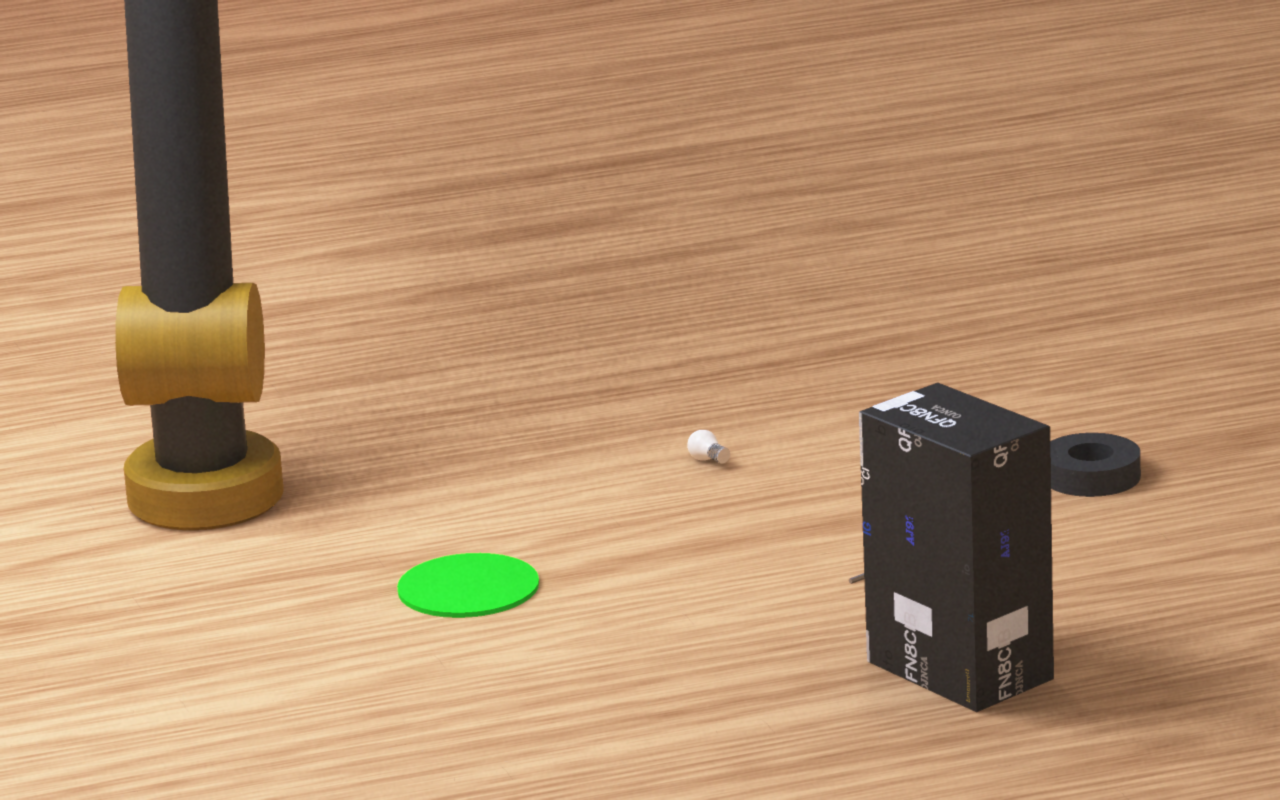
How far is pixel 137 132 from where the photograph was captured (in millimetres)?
2986

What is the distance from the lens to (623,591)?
290.0 cm

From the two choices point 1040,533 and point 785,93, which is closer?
point 1040,533

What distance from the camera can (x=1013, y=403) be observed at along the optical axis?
316.6 cm

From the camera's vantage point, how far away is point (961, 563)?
8.785 ft

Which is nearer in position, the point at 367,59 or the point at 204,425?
the point at 204,425

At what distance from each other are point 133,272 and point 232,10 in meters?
0.706

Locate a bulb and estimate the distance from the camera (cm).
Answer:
[707, 447], 308.1 cm

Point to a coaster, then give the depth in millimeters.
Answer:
(468,585), 2911 millimeters

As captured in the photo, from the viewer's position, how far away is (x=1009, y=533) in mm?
2682

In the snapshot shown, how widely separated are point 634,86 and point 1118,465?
3.277ft

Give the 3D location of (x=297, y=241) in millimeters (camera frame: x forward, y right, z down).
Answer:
(3559, -280, -129)

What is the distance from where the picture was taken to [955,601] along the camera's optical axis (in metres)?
2.693

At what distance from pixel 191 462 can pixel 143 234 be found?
163 millimetres

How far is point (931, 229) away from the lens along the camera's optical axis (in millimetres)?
3511

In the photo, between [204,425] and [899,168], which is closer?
[204,425]

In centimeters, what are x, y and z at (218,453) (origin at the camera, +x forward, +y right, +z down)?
(303.1, -29.3, 3.7)

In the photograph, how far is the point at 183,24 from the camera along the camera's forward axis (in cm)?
296.1

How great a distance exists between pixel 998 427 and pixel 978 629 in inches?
4.93
